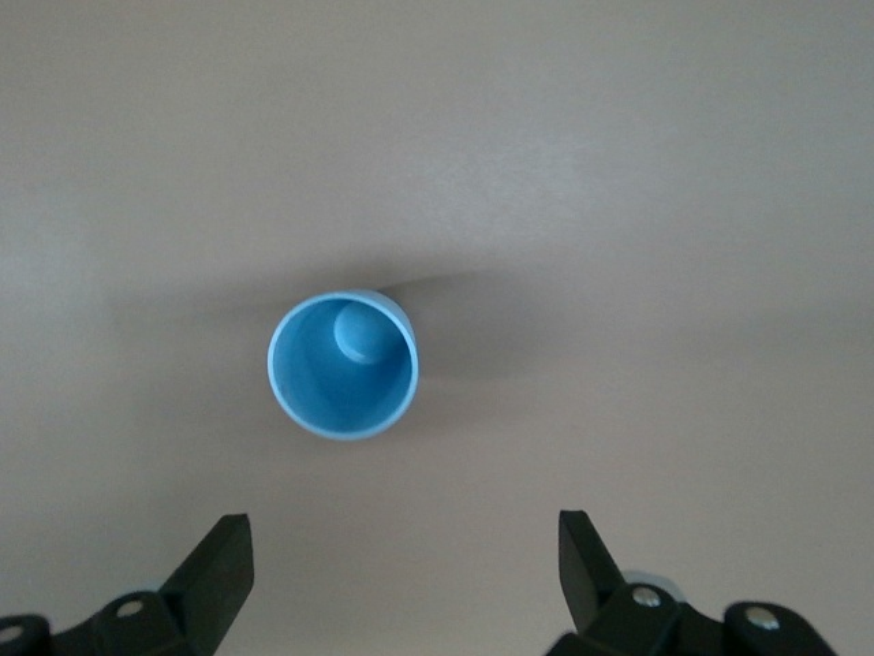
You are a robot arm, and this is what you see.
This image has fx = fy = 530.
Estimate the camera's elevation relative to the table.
Roughly 371 mm.

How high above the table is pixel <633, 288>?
Roughly 0 mm.

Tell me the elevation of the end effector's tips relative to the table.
Roughly 220 mm.

